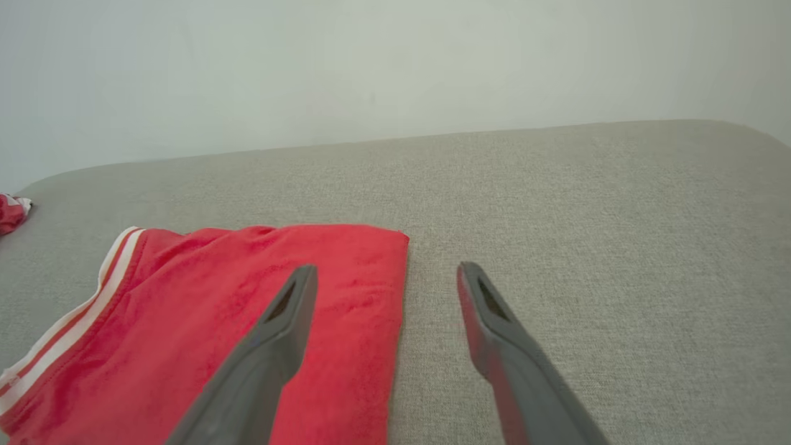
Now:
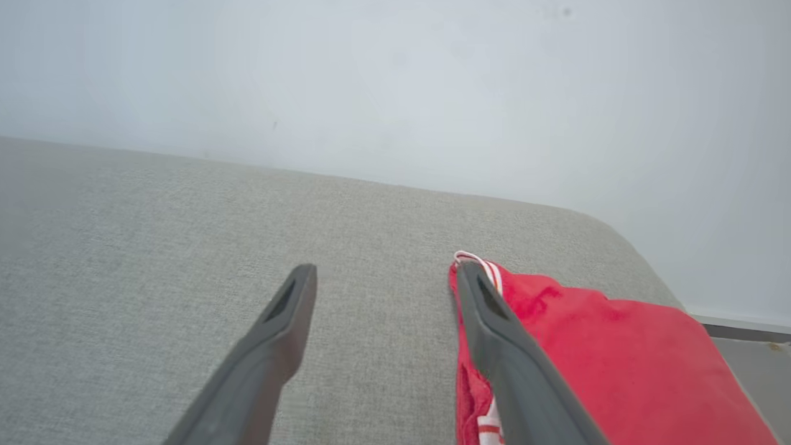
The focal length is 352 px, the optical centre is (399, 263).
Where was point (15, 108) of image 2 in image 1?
[153, 138]
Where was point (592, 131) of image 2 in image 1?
[713, 29]
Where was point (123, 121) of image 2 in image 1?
[242, 129]
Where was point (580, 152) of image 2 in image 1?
[701, 56]
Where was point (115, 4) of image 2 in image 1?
[222, 22]
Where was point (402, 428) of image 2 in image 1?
[607, 331]
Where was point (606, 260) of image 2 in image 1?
[763, 161]
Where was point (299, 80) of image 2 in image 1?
[393, 50]
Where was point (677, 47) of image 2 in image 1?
out of view
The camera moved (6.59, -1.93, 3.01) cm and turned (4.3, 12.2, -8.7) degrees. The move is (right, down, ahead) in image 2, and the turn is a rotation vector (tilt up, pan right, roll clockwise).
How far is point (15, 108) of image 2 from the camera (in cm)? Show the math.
Match in image 1: (153, 138)
Lens distortion: too large to triangulate
Depth ≈ 53.8 cm
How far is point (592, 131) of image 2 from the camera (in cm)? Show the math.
Match in image 1: (713, 29)
Lens distortion: too large to triangulate
Depth ≈ 51.6 cm
